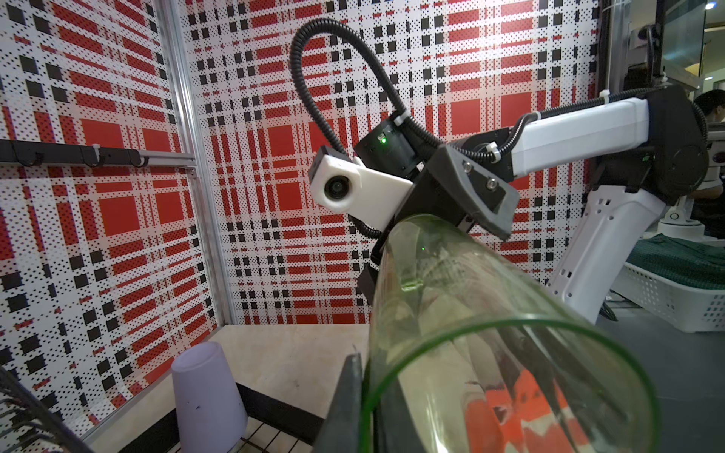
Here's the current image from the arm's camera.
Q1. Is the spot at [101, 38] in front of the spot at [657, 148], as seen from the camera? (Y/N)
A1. N

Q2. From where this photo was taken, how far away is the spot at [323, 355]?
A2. It's 578 mm away.

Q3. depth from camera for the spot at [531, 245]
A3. Approximately 658 mm.

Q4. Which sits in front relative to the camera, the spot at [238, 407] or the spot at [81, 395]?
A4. The spot at [238, 407].

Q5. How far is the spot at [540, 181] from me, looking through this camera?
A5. Close to 626 mm.

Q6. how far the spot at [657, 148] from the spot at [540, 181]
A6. The distance is about 331 mm.

